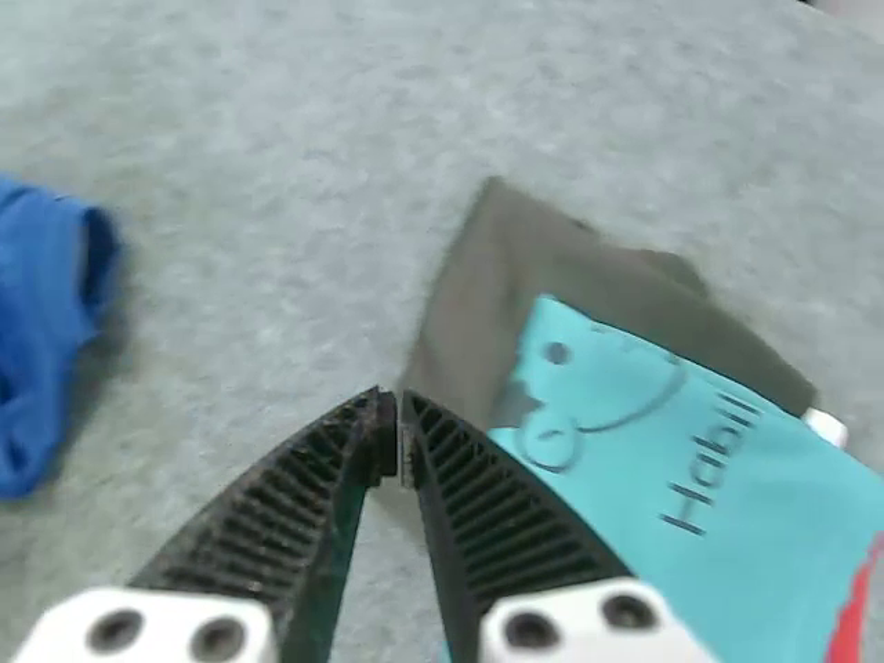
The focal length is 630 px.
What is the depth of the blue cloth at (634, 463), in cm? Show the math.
True size ≈ 16.8 cm
Edge pixels: (511, 388), (850, 594)
Size in pixels = sqrt((850 - 511)^2 + (594 - 388)^2) = 397 px
Distance from the camera = focal length * true size / size in pixels = 630 * 16.8 / 397 = 26.7 cm
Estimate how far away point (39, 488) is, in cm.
26.5
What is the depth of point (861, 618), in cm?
29.4
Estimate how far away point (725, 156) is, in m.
0.330
